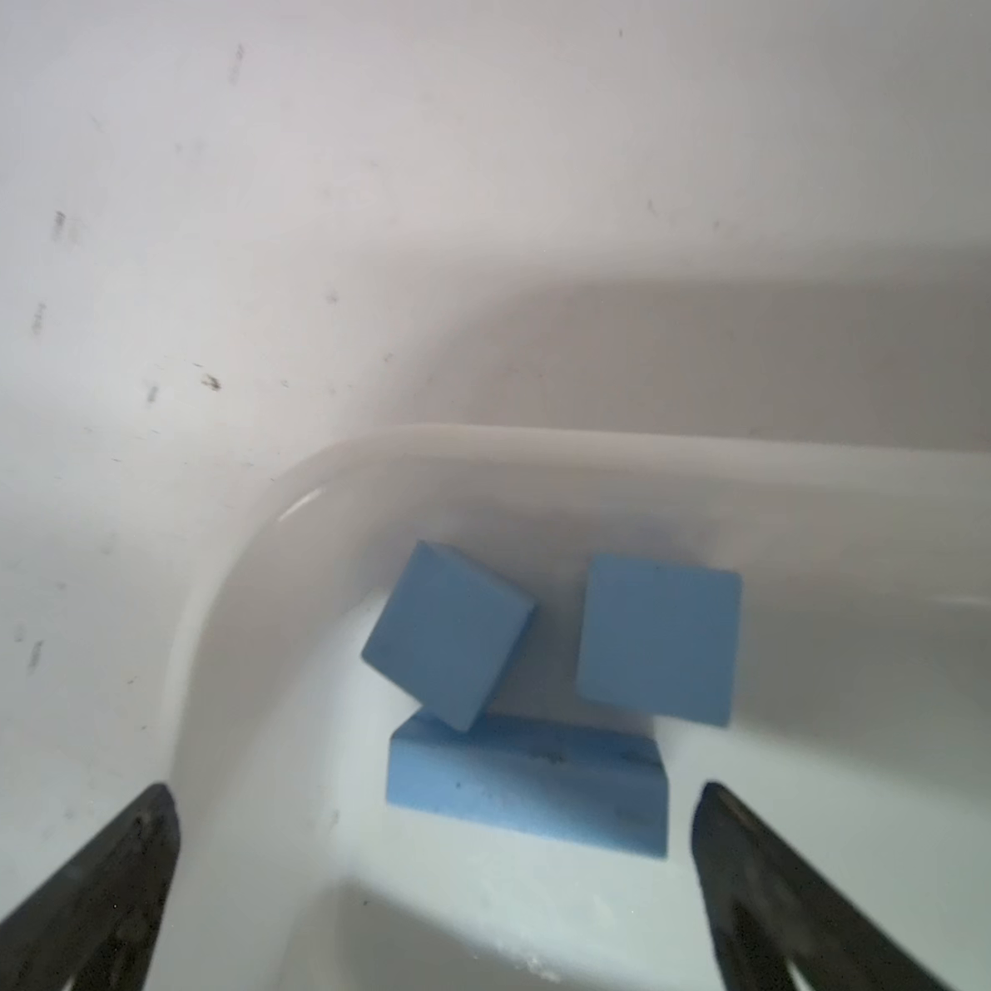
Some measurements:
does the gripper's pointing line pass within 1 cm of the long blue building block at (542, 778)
nope

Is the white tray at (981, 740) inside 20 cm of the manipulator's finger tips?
yep

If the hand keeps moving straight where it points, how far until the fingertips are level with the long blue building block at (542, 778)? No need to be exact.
2 cm

